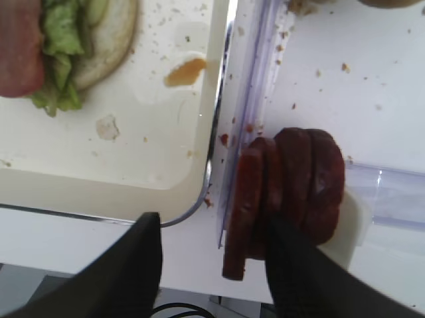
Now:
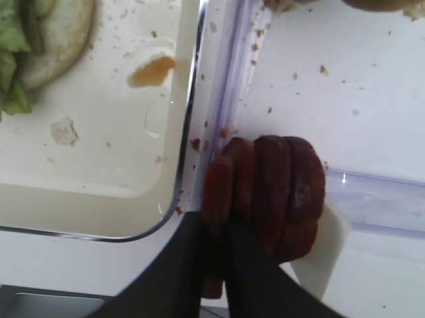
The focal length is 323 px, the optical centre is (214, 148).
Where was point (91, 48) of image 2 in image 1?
[132, 52]
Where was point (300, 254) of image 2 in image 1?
[324, 239]
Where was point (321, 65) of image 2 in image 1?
[343, 64]
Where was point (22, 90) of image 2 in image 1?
[74, 89]
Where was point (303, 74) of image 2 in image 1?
[326, 72]
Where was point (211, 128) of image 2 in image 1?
[238, 123]
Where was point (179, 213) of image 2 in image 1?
[208, 205]
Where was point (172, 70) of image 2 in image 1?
[203, 71]
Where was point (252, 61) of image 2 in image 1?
[276, 60]
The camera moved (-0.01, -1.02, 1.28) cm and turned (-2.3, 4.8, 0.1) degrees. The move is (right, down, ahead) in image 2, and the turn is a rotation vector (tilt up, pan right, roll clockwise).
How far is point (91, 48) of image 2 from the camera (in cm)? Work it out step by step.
Same point in image 1: (132, 52)
Lens distortion: small
With the camera's turn undone = (132, 52) rotated by (2.3, -4.8, -0.1) degrees = (101, 35)
Parallax in y = 35 - 48 = -13 px
Pixels from centre = 35 - 148 = -113 px
Depth = (focal length * move down - pixels from centre * move ahead) / parallax = (323 * (-1.02) - (-113) * 1.28) / (-13) = (-329.46 - (-144.64)) / (-13) = -184.82 / (-13) = 14.2 cm
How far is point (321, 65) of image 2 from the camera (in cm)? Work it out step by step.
Same point in image 1: (343, 64)
Lens distortion: small
With the camera's turn undone = (343, 64) rotated by (2.3, -4.8, -0.1) degrees = (314, 52)
Parallax in y = 52 - 65 = -13 px
Pixels from centre = 52 - 148 = -96 px
Depth = (focal length * move down - pixels from centre * move ahead) / parallax = (323 * (-1.02) - (-96) * 1.28) / (-13) = (-329.46 - (-122.88)) / (-13) = -206.58 / (-13) = 15.9 cm
